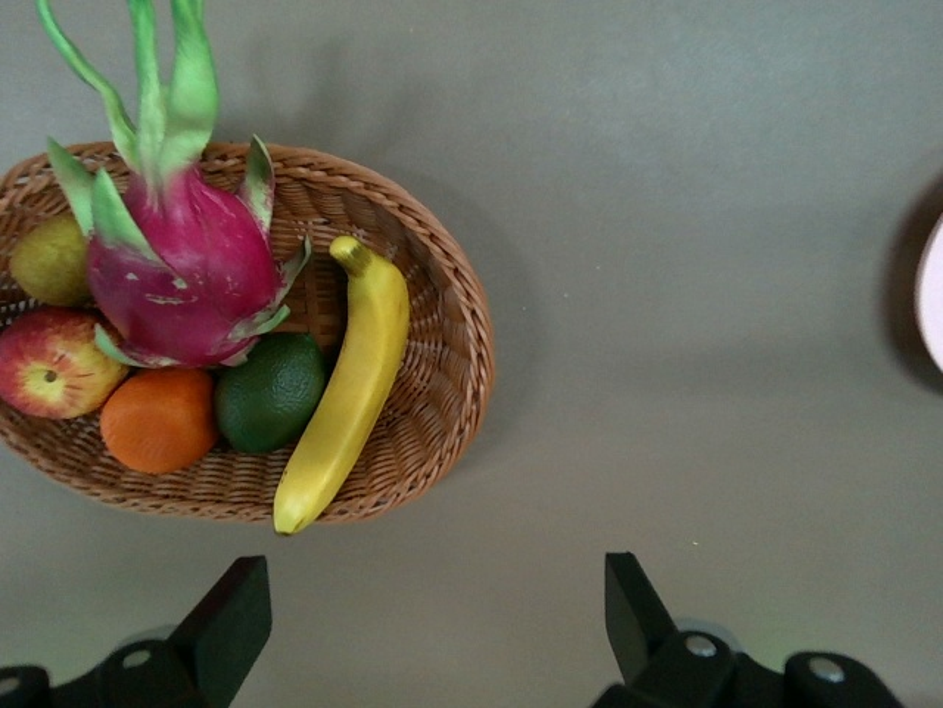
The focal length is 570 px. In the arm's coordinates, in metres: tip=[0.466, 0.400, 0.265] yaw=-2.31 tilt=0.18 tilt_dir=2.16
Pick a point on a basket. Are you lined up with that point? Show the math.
Basket: at (329, 195)
Going straight down, the gripper lands at: (467, 361)
Gap right in the image ~ -0.084 m
Gap up in the image ~ 0.099 m
Image right, in the arm's axes = (cos(yaw), sin(yaw)) = (cos(-2.31), sin(-2.31)) = (-0.674, -0.739)
Image up, in the arm's axes = (-sin(yaw), cos(yaw)) = (0.739, -0.674)
Move = gap right * image right + gap up * image up = -0.084 * (-0.674, -0.739) + 0.099 * (0.739, -0.674) = (0.130, -0.005) m
New position = tip + move = (0.466, 0.400) + (0.130, -0.005) = (0.596, 0.395) m
Distance to move = sqrt(0.130**2 + (-0.005)**2) = 0.130 m
Lined up (within 0.02 m)? 0.130 >= 0.02, so no
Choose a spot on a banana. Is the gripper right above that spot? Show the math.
Banana: at (321, 460)
Going straight down, the gripper lands at: (467, 361)
Gap right in the image ~ -0.094 m
Gap up in the image ~ -0.064 m
Image right, in the arm's axes = (cos(yaw), sin(yaw)) = (cos(-2.31), sin(-2.31)) = (-0.674, -0.739)
Image up, in the arm's axes = (-sin(yaw), cos(yaw)) = (0.739, -0.674)
Move = gap right * image right + gap up * image up = -0.094 * (-0.674, -0.739) + (-0.064) * (0.739, -0.674) = (0.016, 0.113) m
New position = tip + move = (0.466, 0.400) + (0.016, 0.113) = (0.482, 0.513) m
Distance to move = sqrt(0.016**2 + 0.113**2) = 0.114 m
Lined up (within 0.02 m)? 0.114 >= 0.02, so no
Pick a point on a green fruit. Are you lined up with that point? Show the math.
Green fruit: at (270, 394)
Going straight down, the gripper lands at: (467, 361)
Gap right in the image ~ -0.126 m
Gap up in the image ~ -0.021 m
Image right, in the arm's axes = (cos(yaw), sin(yaw)) = (cos(-2.31), sin(-2.31)) = (-0.674, -0.739)
Image up, in the arm's axes = (-sin(yaw), cos(yaw)) = (0.739, -0.674)
Move = gap right * image right + gap up * image up = -0.126 * (-0.674, -0.739) + (-0.021) * (0.739, -0.674) = (0.069, 0.107) m
New position = tip + move = (0.466, 0.400) + (0.069, 0.107) = (0.535, 0.507) m
Distance to move = sqrt(0.069**2 + 0.107**2) = 0.127 m
Lined up (within 0.02 m)? 0.127 >= 0.02, so no
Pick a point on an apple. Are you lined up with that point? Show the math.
Apple: at (56, 375)
Going straight down, the gripper lands at: (467, 361)
Gap right in the image ~ -0.246 m
Gap up in the image ~ -0.002 m
Image right, in the arm's axes = (cos(yaw), sin(yaw)) = (cos(-2.31), sin(-2.31)) = (-0.674, -0.739)
Image up, in the arm's axes = (-sin(yaw), cos(yaw)) = (0.739, -0.674)
Move = gap right * image right + gap up * image up = -0.246 * (-0.674, -0.739) + (-0.002) * (0.739, -0.674) = (0.164, 0.183) m
New position = tip + move = (0.466, 0.400) + (0.164, 0.183) = (0.630, 0.583) m
Distance to move = sqrt(0.164**2 + 0.183**2) = 0.246 m
Lined up (within 0.02 m)? 0.246 >= 0.02, so no
